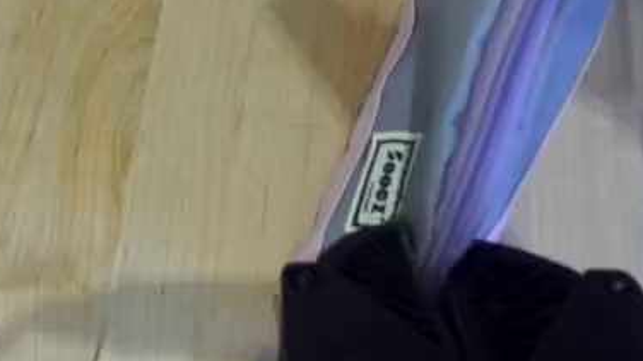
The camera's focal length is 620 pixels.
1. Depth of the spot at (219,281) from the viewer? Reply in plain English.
Roughly 25.9 centimeters.
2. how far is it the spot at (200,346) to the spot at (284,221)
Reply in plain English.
About 6.3 centimeters apart.
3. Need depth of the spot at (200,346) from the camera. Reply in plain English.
About 24.9 centimeters.
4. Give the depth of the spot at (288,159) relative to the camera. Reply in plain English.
Maybe 27.9 centimeters.
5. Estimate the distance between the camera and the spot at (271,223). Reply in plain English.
26.9 centimeters.
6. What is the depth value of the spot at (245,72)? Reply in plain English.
Roughly 29.1 centimeters from the viewpoint.
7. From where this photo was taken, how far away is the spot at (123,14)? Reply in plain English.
Estimated at 29.6 centimeters.
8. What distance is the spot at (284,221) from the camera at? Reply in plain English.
It's roughly 27.0 centimeters from the lens.
